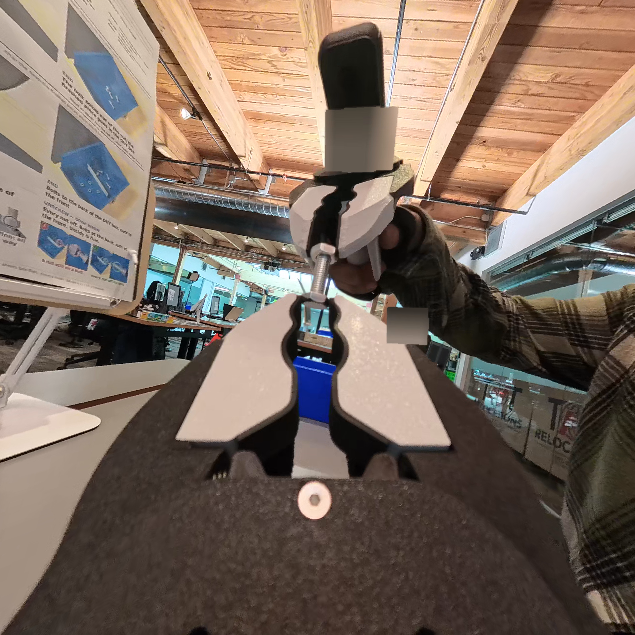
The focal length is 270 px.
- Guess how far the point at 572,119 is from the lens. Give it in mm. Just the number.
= 2522
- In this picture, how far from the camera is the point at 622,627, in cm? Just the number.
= 22.3
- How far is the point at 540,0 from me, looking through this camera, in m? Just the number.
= 1.800
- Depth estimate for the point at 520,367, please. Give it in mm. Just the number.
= 398
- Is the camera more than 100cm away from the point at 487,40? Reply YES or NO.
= YES
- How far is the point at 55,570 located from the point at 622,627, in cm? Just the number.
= 41.1
